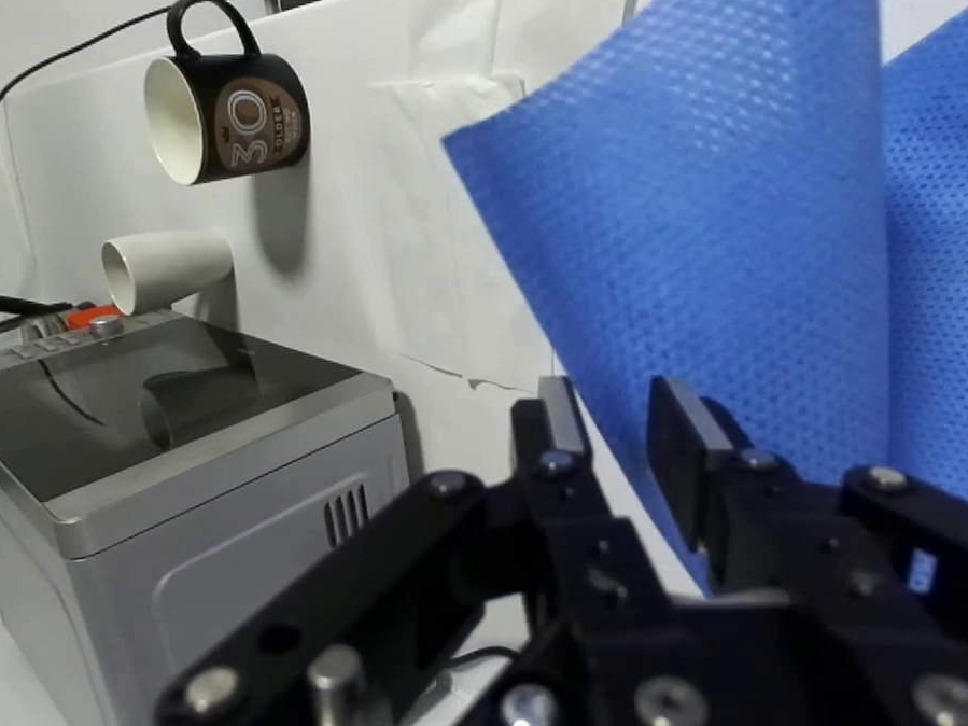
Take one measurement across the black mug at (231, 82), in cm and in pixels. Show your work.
True span: about 11.1 cm
Edge pixels: (144, 98), (294, 71)
Span in the image = sqrt((294 - 144)^2 + (98 - 71)^2) = 152 px
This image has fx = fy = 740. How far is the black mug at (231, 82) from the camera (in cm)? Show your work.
Distance = focal length * true span / span in the image = 740 * 11.1 / 152 = 54.0 cm
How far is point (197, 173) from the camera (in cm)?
52.3
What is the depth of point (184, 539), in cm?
45.3
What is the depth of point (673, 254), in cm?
18.3
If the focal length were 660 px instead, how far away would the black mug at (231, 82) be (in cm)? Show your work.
Distance = focal length * true span / span in the image = 660 * 11.1 / 152 = 48.2 cm
